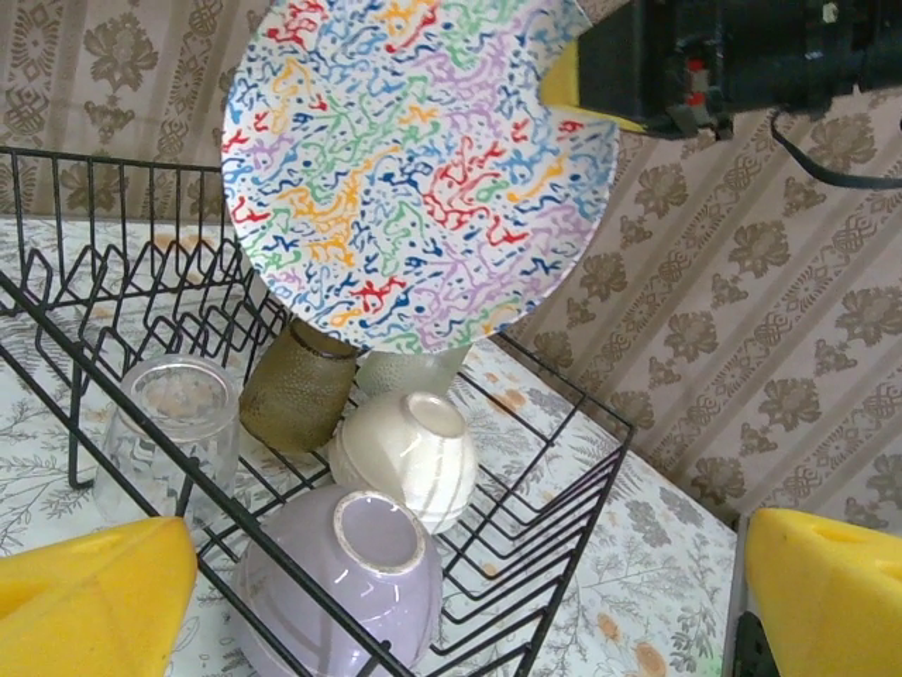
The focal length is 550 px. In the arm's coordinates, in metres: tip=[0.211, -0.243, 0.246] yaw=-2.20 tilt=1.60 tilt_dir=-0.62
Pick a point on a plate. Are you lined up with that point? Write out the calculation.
Plate: at (409, 168)
Spot straight below the gripper: below the picture
Error right in the picture ≈ -0.040 m
Error up in the picture ≈ 0.285 m
Picture right, in the arm's axes = (cos(yaw), sin(yaw)) = (cos(-2.20), sin(-2.20)) = (-0.589, -0.808)
Picture up, in the arm's axes = (-sin(yaw), cos(yaw)) = (0.808, -0.589)
Move = error right × picture right + error up × picture up = -0.040 × (-0.589, -0.808) + 0.285 × (0.808, -0.589) = (0.254, -0.136) m
New position = tip + move = (0.211, -0.243) + (0.254, -0.136) = (0.465, -0.379) m
Distance to move = √(0.254² + (-0.136)²) = 0.288 m
Lined up (within 0.02 m)? 0.288 ≥ 0.02, so no
